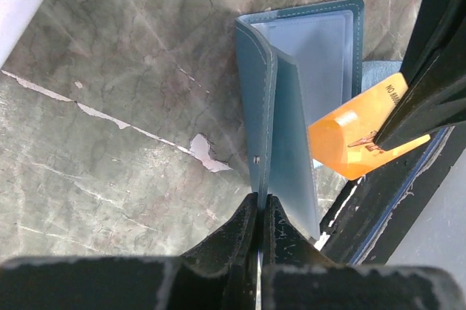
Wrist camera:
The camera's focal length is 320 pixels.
From this vantage point, how far off is the yellow-gold card? (in centimeters) Round it.
=> 16
what's the side-to-side gap from the fingers to the yellow-gold card
(in centimeters) Round it. Count left as positive.
=> -4
would 10 cm of forward travel leave the gripper short of the card holder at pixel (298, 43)
Reply YES or NO.
=> NO
left or right to line up w/ the card holder?
=> right
